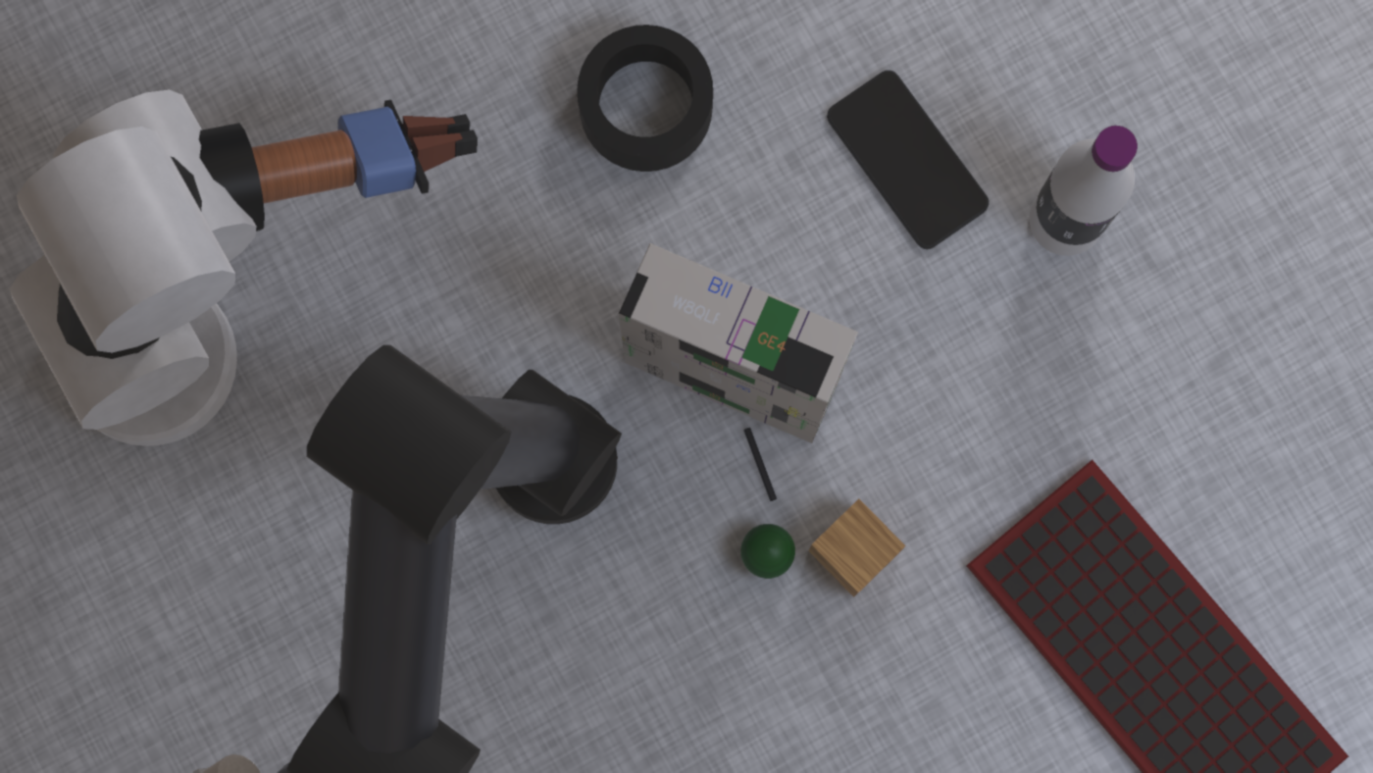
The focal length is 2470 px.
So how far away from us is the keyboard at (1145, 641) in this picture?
Measured from the camera, the keyboard at (1145, 641) is 6.3 feet away.
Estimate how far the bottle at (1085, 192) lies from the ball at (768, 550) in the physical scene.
Measured in 3D, the distance from the ball at (768, 550) to the bottle at (1085, 192) is 1.2 feet.
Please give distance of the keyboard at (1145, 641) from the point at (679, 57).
distance from the keyboard at (1145, 641) to the point at (679, 57) is roughly 1.9 feet
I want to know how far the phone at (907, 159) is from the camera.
Seen from the camera, the phone at (907, 159) lies at a depth of 6.5 feet.
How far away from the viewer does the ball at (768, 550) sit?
The ball at (768, 550) sits 6.2 feet from the camera.
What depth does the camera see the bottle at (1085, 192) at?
The distance from the camera to the bottle at (1085, 192) is 6.0 feet.
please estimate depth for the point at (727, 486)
The depth of the point at (727, 486) is 6.4 feet.
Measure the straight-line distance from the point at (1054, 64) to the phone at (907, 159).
The distance from the point at (1054, 64) to the phone at (907, 159) is 0.5 feet.
